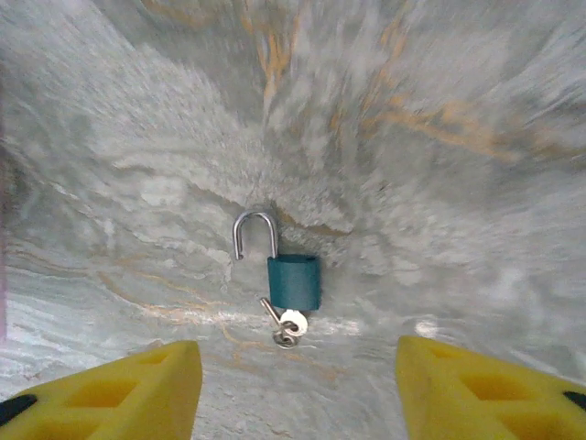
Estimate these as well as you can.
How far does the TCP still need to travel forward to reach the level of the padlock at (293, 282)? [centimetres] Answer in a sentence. Depth-wise, along the approach, the padlock at (293, 282) lies in front of the fingers by 6.8 centimetres.
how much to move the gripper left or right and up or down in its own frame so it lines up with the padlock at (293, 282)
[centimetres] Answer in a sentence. The sideways and vertical offset from the gripper's axis to the padlock at (293, 282) is 0.1 centimetres to the left and 2.5 centimetres down.
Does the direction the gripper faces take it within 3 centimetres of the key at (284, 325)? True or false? false
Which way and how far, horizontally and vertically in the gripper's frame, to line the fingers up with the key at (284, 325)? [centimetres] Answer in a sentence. The in-plane displacement from the gripper axis to the key at (284, 325) amounts to 0.6 centimetres to the left and 5.7 centimetres down.
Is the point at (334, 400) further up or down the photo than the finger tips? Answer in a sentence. The point at (334, 400) is further down in the photo.
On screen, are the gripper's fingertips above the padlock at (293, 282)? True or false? False.
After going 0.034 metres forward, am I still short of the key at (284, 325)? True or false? true
